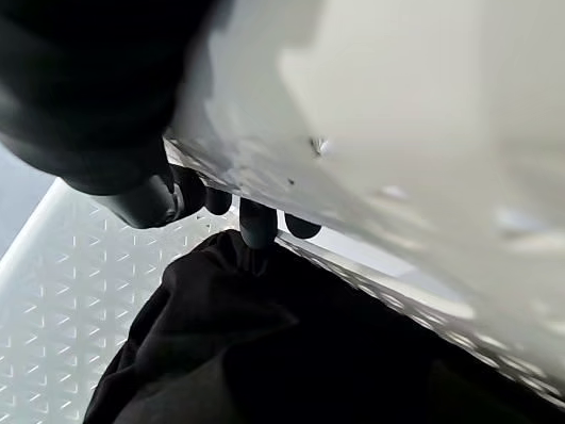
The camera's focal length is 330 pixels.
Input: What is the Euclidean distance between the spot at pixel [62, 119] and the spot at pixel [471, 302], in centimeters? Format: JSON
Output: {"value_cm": 8.3}
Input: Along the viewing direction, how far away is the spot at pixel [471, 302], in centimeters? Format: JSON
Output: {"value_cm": 7.3}
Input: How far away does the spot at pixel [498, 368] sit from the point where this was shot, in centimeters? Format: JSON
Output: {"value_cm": 9.6}
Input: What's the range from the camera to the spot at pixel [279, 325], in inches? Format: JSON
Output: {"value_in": 4.1}
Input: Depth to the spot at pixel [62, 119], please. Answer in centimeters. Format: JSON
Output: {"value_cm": 4.8}
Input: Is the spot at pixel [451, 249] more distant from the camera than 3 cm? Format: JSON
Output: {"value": true}
